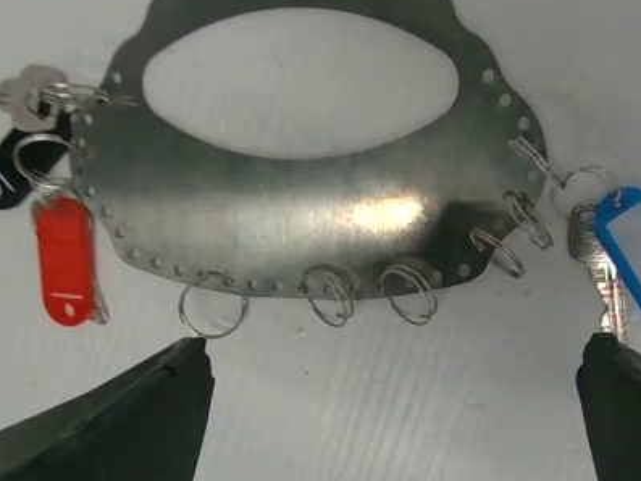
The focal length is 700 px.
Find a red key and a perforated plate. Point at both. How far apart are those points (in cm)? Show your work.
Red key: pixel (58, 217), depth ≈ 26.4 cm
Perforated plate: pixel (205, 209), depth ≈ 25.6 cm
Gap in the image plane ≈ 5.8 cm
Depth gap = 26.4 − 25.6 = 0.8 cm
Straight-line distance = √(gap in the image plane² + depth gap²) = √(5.8² + 0.8²) = 5.9 cm
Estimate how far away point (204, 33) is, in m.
0.25
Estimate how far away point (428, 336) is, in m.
0.25
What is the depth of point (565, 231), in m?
0.23
